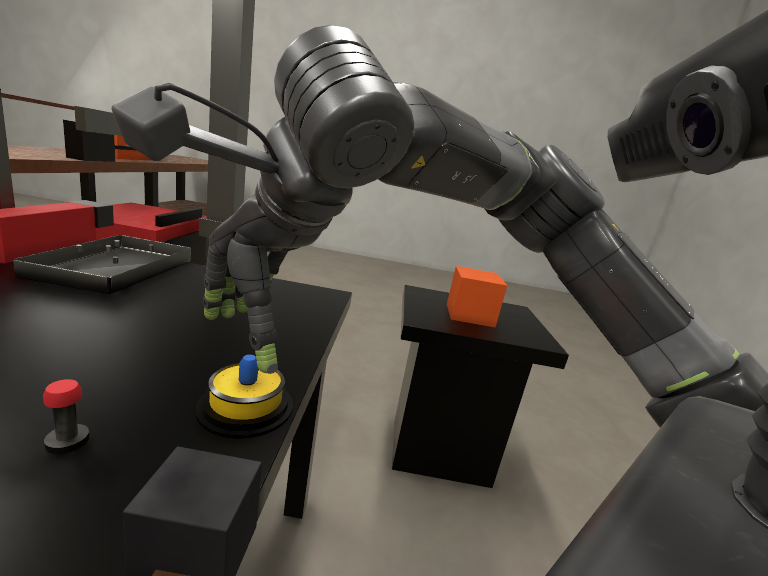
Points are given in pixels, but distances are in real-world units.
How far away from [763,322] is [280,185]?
4770mm

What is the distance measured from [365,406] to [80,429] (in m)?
1.672

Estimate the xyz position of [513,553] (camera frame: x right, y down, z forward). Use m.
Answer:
(0.473, 0.970, 1.392)

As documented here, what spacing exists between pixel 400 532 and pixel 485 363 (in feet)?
2.281

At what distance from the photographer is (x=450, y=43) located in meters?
4.562

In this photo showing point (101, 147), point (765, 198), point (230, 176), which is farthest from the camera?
point (765, 198)

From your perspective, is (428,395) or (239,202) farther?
(239,202)

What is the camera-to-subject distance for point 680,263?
4578 millimetres

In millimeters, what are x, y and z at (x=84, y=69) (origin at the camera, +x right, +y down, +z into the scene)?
(-3852, -2810, 4902)

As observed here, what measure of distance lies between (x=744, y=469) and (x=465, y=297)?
4.189 feet

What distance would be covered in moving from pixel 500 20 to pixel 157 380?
5334 mm

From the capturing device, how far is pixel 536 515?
157.4 cm

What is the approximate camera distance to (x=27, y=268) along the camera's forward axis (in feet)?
2.969

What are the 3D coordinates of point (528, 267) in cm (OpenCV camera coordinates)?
(201.0, -28.5, 530.2)

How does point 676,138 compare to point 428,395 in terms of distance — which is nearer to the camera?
point 676,138

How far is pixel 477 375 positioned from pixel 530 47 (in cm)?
460.1

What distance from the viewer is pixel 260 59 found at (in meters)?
4.741

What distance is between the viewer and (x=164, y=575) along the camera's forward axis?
0.331 meters

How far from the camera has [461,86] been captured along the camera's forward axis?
4.690 m

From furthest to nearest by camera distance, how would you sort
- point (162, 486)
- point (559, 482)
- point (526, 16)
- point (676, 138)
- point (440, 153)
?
point (526, 16)
point (559, 482)
point (162, 486)
point (440, 153)
point (676, 138)

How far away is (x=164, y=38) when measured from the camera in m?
4.738

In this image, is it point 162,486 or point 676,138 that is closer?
point 676,138

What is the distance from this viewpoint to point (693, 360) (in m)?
0.353
